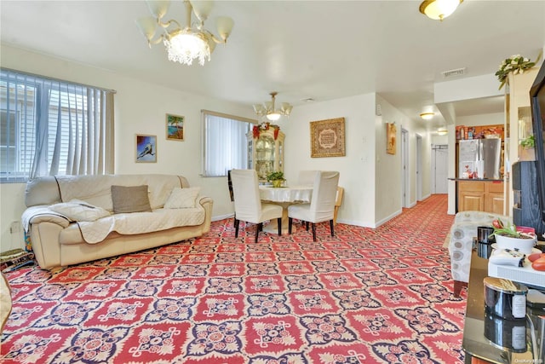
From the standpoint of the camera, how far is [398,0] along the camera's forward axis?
203 centimetres

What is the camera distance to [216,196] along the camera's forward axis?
5078 millimetres

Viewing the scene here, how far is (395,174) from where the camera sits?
18.4 ft

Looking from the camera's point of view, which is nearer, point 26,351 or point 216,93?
point 26,351

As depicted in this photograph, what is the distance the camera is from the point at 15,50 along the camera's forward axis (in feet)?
9.48

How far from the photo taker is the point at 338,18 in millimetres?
2281

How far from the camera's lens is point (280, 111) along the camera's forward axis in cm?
441

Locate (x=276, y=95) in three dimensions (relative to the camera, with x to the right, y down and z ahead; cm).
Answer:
(7, -154, 469)

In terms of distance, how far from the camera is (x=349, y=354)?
4.54 ft

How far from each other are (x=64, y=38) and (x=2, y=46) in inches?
30.6

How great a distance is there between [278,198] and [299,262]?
113 cm

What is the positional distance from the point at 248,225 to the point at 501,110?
5.65m

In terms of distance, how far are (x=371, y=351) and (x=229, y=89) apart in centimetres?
401

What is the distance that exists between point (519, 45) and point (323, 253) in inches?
121

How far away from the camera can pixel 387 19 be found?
2291 millimetres

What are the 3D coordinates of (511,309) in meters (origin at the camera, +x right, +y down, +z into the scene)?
(0.72, 0.38, 0.80)

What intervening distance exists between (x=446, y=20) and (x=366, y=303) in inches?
97.7

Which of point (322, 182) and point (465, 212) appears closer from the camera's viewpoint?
point (465, 212)

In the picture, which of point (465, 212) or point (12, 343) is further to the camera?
point (465, 212)

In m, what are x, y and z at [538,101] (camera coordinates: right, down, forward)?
(1.25, -0.38, 1.23)

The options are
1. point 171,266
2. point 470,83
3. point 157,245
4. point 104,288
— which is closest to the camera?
point 104,288

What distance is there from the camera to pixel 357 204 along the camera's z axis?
15.5 ft

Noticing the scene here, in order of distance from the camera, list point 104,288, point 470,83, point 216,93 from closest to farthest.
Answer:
point 104,288, point 470,83, point 216,93
